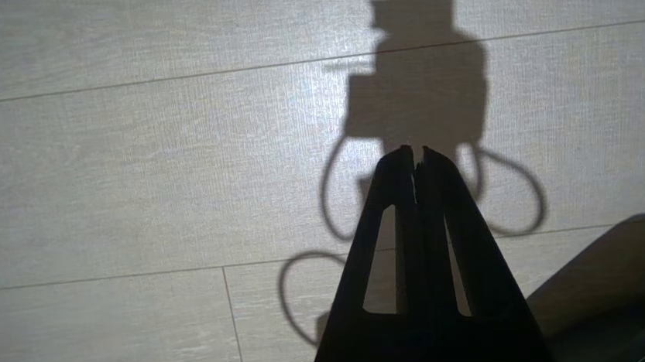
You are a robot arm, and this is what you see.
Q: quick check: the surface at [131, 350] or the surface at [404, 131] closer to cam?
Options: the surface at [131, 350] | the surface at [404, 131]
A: the surface at [404, 131]
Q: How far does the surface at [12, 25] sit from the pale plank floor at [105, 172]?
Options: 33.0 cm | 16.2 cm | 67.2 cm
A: 16.2 cm
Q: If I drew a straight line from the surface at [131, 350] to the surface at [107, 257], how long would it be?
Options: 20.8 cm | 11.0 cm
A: 11.0 cm
